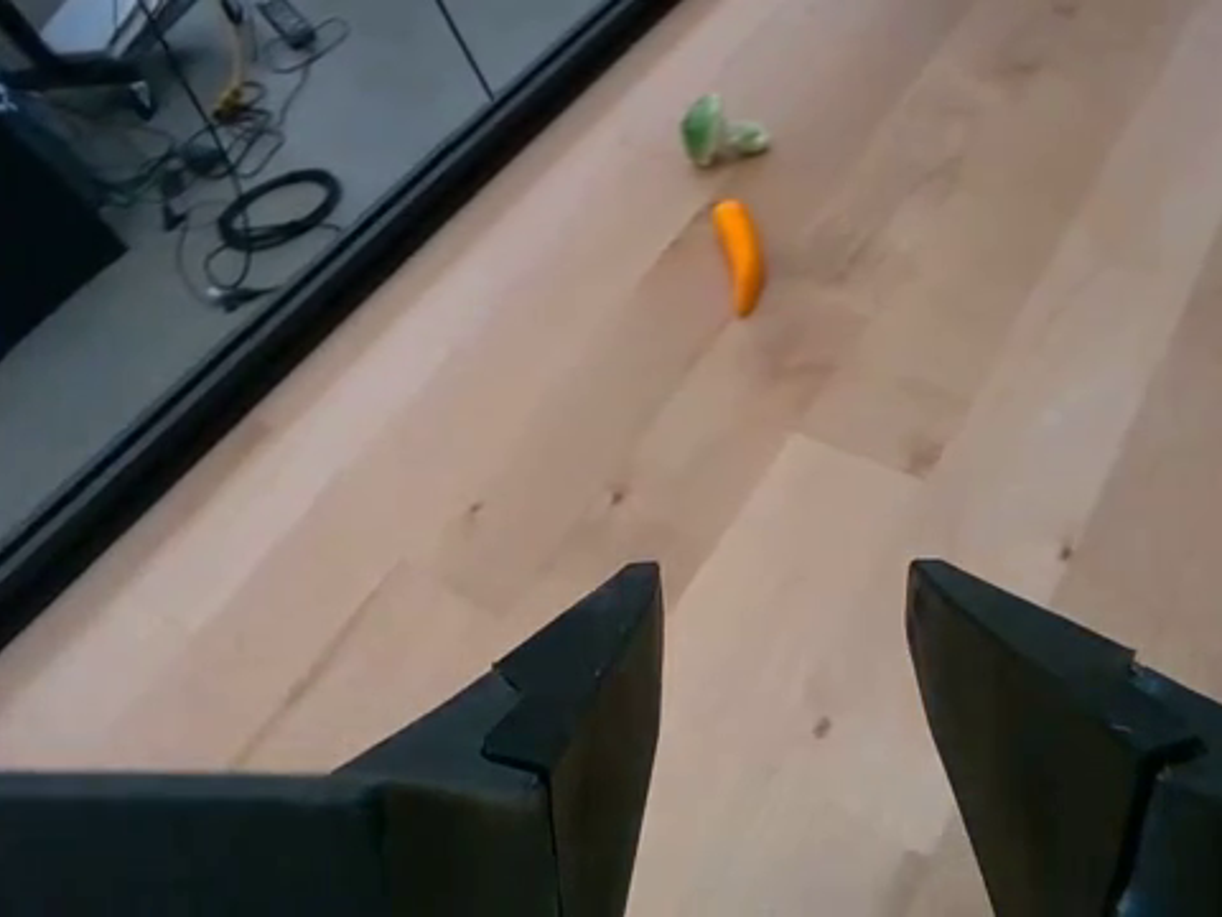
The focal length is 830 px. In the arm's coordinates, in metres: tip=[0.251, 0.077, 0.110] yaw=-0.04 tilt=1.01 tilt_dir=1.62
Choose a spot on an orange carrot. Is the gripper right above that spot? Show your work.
Orange carrot: pixel (734, 225)
Where the gripper would land: (821, 834)
Gap right in the picture ~ -0.014 m
Gap up in the picture ~ 0.218 m
Picture right, in the arm's axes = (cos(yaw), sin(yaw)) = (cos(-0.04), sin(-0.04)) = (0.999, -0.040)
Picture up, in the arm's axes = (-sin(yaw), cos(yaw)) = (0.040, 0.999)
Move = gap right * picture right + gap up * picture up = -0.014 * (0.999, -0.040) + 0.218 * (0.040, 0.999) = (-0.005, 0.218) m
New position = tip + move = (0.251, 0.077) + (-0.005, 0.218) = (0.246, 0.295) m
Length of the move = sqrt((-0.005)**2 + 0.218**2) = 0.218 m
Lined up (within 0.02 m)? 0.218 >= 0.02, so no
